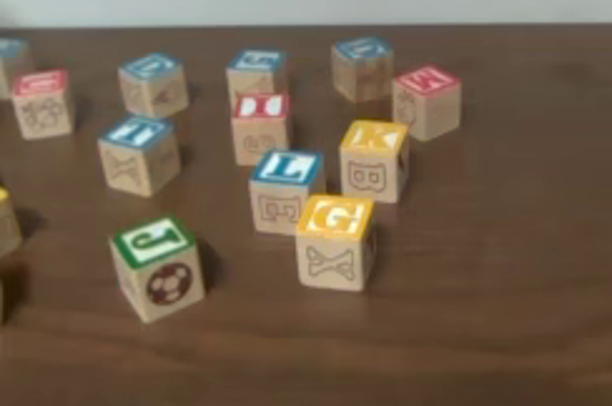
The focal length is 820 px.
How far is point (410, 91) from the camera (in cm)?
46.1
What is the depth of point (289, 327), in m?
0.345
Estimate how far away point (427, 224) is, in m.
0.402
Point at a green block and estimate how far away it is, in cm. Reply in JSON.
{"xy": [164, 236], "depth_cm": 35.2}
